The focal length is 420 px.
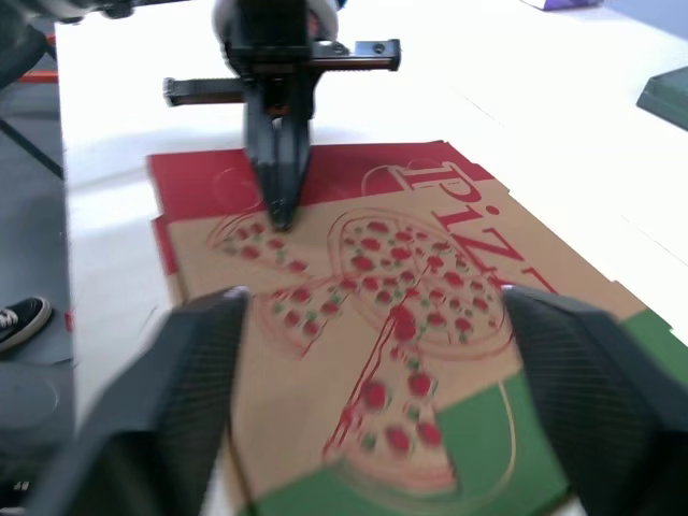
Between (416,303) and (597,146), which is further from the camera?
(597,146)

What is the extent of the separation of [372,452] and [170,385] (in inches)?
3.85

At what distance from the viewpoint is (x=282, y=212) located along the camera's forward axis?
0.660 ft

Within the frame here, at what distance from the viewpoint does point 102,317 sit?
266 millimetres

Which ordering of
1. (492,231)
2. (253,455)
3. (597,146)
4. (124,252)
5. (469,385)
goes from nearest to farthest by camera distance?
(253,455) → (469,385) → (492,231) → (124,252) → (597,146)

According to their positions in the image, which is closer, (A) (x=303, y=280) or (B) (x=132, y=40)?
(A) (x=303, y=280)

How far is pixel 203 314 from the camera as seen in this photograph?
0.077 m

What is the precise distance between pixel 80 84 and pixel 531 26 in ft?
1.972

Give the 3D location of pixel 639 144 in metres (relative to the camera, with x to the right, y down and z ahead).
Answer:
(0.291, -0.113, 0.402)

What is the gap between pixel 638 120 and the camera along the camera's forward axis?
16.98 inches

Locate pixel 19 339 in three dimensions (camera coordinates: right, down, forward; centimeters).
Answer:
(-85.9, 21.3, 111.1)

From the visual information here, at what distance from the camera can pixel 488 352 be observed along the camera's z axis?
0.181 meters

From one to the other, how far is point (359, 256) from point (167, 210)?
0.098m

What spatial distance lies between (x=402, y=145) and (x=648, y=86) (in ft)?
1.121

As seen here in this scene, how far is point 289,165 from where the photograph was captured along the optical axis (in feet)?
0.651

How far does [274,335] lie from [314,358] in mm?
19

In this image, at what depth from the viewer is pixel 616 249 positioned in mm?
309

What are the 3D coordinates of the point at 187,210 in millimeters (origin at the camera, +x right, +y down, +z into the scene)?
(-77, -25, 210)

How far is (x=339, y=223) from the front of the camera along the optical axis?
0.727 feet

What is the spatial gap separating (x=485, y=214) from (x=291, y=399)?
0.543 ft

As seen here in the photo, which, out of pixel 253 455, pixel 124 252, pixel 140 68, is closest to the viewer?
pixel 253 455

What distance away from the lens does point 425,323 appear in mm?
185
